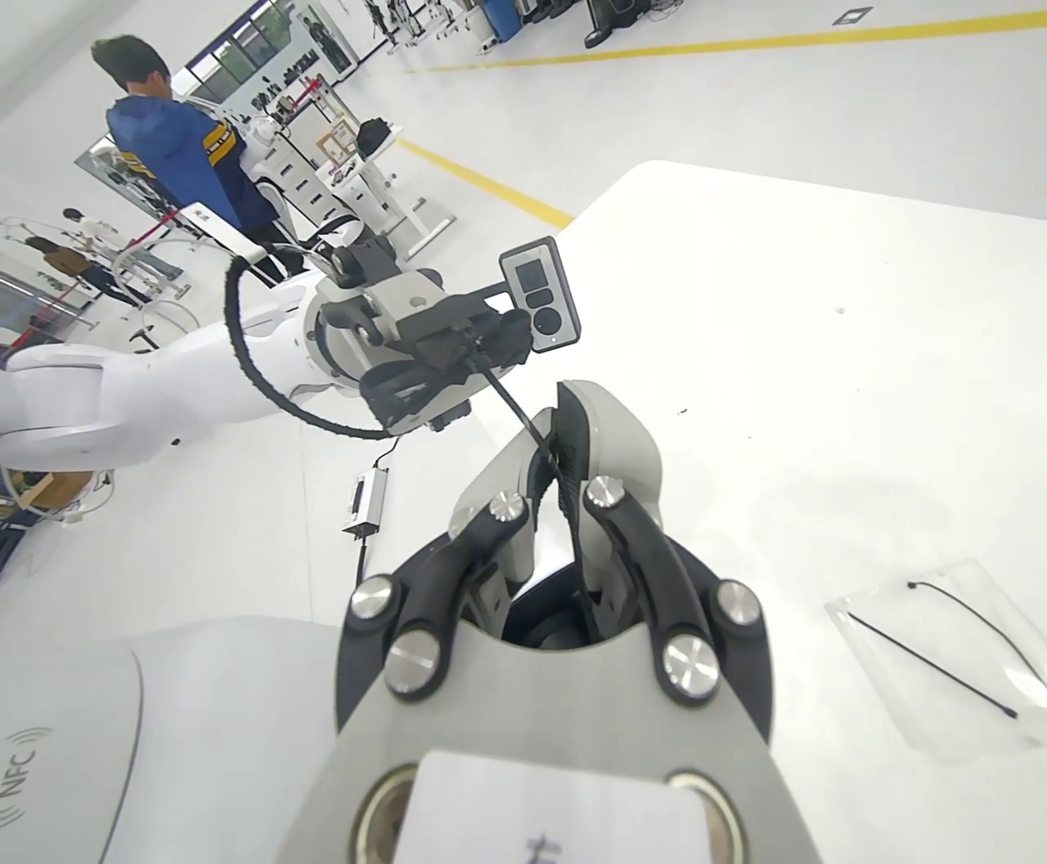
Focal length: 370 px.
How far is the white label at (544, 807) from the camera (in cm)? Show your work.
Physical span ≈ 3.6 cm
Edges: (408, 807), (703, 807)
Apparent span = 703 − 408 = 295 px
Distance from the camera = focal length × physical span / apparent span = 370 × 3.6 / 295 = 4.5 cm
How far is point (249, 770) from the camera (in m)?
0.223
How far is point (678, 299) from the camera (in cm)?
52.9
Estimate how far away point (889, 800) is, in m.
0.242
